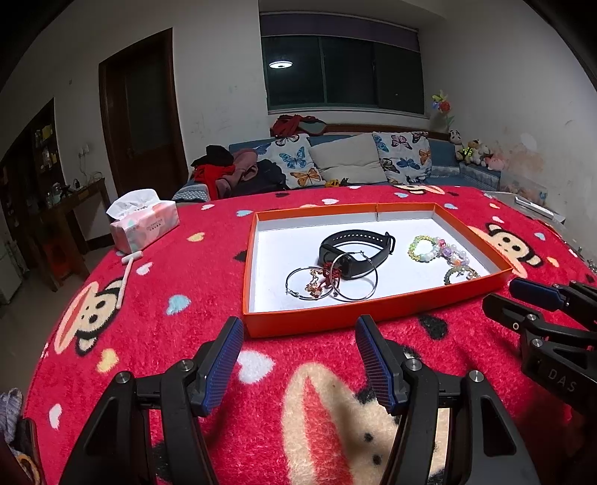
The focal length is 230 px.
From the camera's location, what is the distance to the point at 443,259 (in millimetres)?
255

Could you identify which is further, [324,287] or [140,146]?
[140,146]

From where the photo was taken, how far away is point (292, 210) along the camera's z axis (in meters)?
0.325

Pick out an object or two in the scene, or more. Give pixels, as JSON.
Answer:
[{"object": "orange tray", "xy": [376, 315]}, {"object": "tangled hoop earrings", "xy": [333, 285]}]

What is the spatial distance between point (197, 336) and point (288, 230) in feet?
0.657

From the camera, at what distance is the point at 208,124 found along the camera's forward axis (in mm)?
1653

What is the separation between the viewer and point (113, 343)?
0.172 m

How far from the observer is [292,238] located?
311 millimetres

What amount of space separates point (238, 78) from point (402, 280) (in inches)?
83.43

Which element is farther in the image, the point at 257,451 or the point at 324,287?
the point at 324,287

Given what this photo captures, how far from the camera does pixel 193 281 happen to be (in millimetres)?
255

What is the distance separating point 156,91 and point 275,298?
2599mm

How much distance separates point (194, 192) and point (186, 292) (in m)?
1.146

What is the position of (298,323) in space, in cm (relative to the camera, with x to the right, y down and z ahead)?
(-0.1, 4.9, 17.3)

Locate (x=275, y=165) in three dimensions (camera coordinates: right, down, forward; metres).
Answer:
(-0.169, -0.659, 1.514)

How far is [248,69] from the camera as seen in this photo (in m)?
1.444

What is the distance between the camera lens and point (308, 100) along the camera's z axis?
7.312 ft

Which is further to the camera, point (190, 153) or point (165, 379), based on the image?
point (190, 153)
